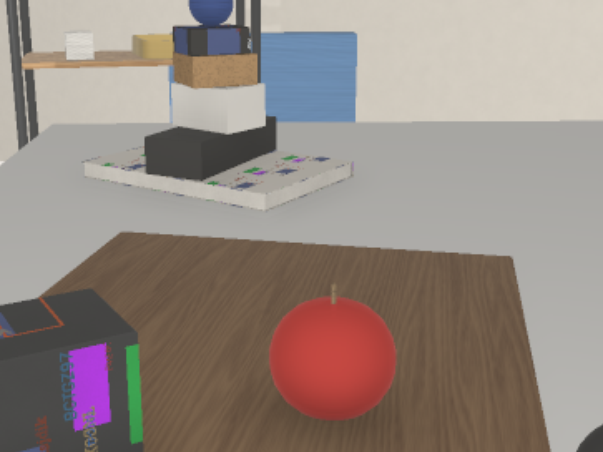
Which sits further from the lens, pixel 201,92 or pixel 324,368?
pixel 201,92
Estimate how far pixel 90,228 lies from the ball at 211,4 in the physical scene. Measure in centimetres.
27.3cm
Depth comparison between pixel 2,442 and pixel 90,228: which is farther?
pixel 90,228
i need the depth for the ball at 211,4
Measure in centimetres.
86.1cm
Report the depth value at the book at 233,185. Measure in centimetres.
83.3cm
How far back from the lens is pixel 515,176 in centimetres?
95.0cm
